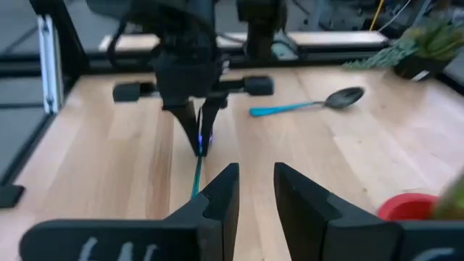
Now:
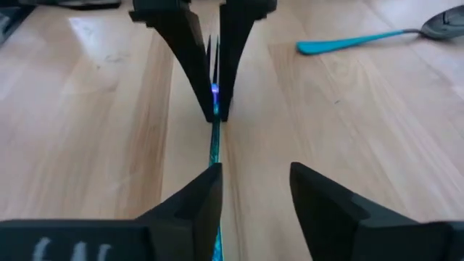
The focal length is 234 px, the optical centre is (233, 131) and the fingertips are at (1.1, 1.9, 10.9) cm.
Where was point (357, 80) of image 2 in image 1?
[282, 133]
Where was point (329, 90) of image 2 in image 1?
[265, 139]
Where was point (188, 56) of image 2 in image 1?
[186, 124]
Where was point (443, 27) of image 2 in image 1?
[336, 100]
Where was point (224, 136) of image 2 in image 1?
[204, 165]
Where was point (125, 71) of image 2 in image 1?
[144, 125]
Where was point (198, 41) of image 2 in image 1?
[192, 115]
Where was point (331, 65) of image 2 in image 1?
[268, 123]
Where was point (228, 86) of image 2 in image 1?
[207, 136]
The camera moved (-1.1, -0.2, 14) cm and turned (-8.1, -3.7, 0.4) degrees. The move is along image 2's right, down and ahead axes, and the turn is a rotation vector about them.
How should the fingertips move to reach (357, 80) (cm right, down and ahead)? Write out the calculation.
In image 1: (282, 133)
Lens distortion: small
With the camera's turn undone = (282, 133) rotated by (8.1, 3.7, -0.4) degrees = (298, 99)
Parallax in x = 298 - 357 = -59 px
Pixels from centre = 298 - 233 = 65 px
Depth = (focal length * move right - pixels from centre * move ahead) / parallax = (234 * (-1.1) - 65 * 14) / (-59) = (-257.4 - 910) / (-59) = -1167.4 / (-59) = 19.8 cm
Right of the camera = (x - centre x) * depth / focal length = (357 - 233) * 19.8 / 234 = 10.5 cm
Down from the camera = (y - centre y) * depth / focal length = (80 - 131) * 19.8 / 234 = -4.3 cm
From the fingertips = (right, down, depth) - fingertips = (10.5, -4.3, 19.8) - (1.1, 1.9, 10.9) = (9.4, -6.2, 8.9) cm
Between the fingers? no
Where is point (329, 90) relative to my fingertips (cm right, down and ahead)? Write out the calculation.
In image 1: (265, 139)
Lens distortion: small
With the camera's turn undone = (265, 139) rotated by (8.1, 3.7, -0.4) degrees = (281, 105)
Parallax in x = 281 - 329 = -48 px
Pixels from centre = 281 - 233 = 48 px
Depth = (focal length * move right - pixels from centre * move ahead) / parallax = (234 * (-1.1) - 48 * 14) / (-48) = (-257.4 - 672) / (-48) = -929.4 / (-48) = 19.4 cm
Right of the camera = (x - centre x) * depth / focal length = (329 - 233) * 19.4 / 234 = 8.0 cm
Down from the camera = (y - centre y) * depth / focal length = (90 - 131) * 19.4 / 234 = -3.4 cm
From the fingertips = (right, down, depth) - fingertips = (8.0, -3.4, 19.4) - (1.1, 1.9, 10.9) = (6.9, -5.3, 8.5) cm
Between the fingers? no
